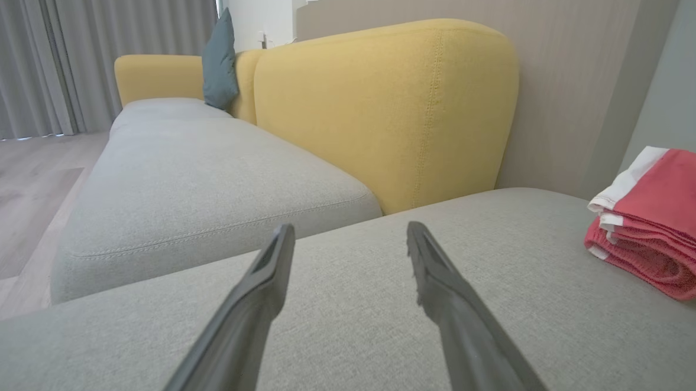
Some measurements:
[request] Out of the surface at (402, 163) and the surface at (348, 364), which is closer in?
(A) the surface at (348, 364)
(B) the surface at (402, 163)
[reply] (A) the surface at (348, 364)
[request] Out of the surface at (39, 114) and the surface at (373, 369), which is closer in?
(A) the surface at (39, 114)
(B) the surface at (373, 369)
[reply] (B) the surface at (373, 369)
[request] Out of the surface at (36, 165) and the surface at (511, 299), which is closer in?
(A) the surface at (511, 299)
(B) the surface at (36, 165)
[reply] (A) the surface at (511, 299)
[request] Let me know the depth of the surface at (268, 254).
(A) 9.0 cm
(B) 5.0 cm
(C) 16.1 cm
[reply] (A) 9.0 cm
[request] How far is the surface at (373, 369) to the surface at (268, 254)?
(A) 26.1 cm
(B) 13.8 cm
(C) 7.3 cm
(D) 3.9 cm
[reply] (B) 13.8 cm
